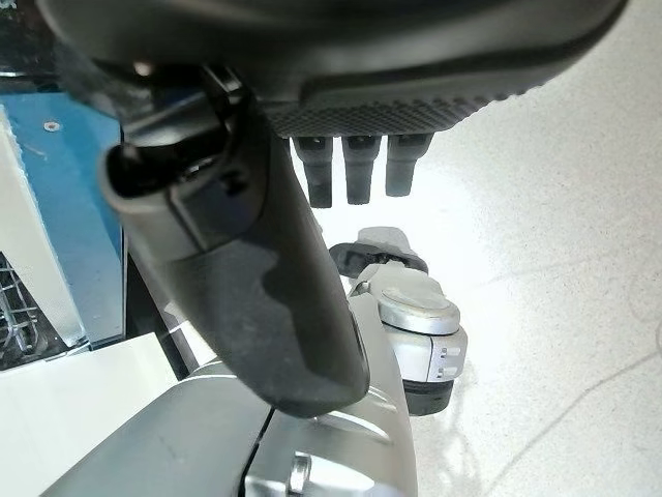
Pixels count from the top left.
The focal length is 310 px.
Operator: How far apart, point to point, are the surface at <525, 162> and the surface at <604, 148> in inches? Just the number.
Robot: 5
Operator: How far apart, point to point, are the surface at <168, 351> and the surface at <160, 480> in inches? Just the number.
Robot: 27
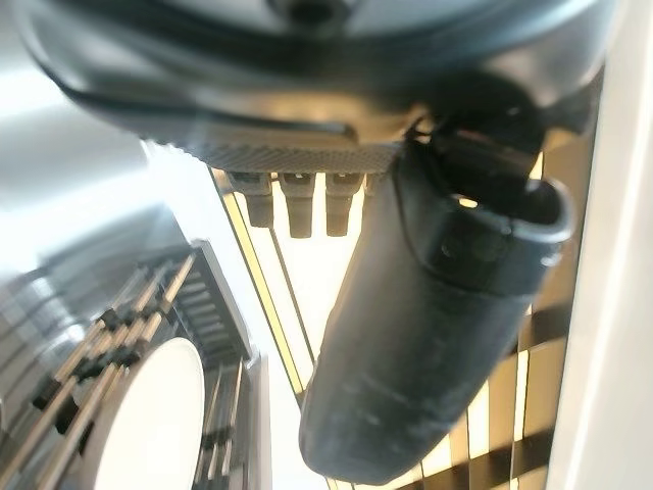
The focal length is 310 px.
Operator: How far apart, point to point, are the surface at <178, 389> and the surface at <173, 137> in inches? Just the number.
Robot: 14
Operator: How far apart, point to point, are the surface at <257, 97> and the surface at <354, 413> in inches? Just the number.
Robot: 3
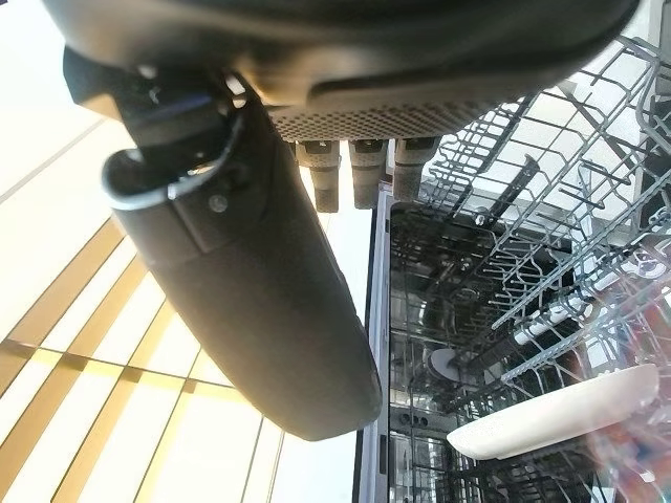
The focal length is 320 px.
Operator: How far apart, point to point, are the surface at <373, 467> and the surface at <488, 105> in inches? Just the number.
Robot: 12
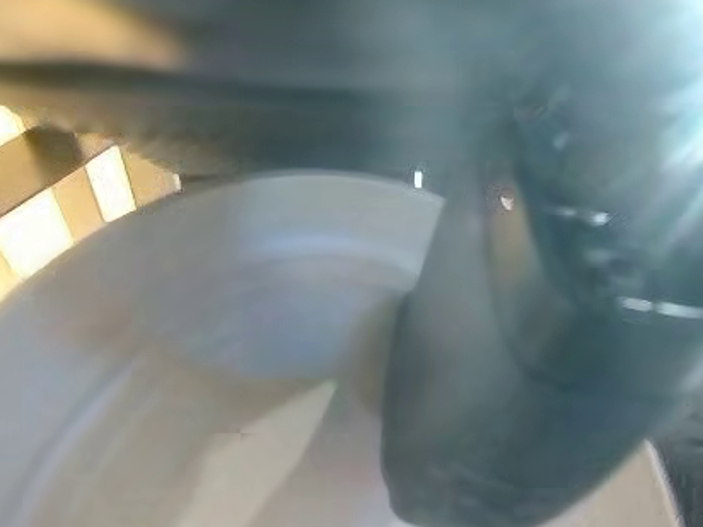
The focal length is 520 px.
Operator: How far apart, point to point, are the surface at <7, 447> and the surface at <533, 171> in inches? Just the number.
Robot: 3
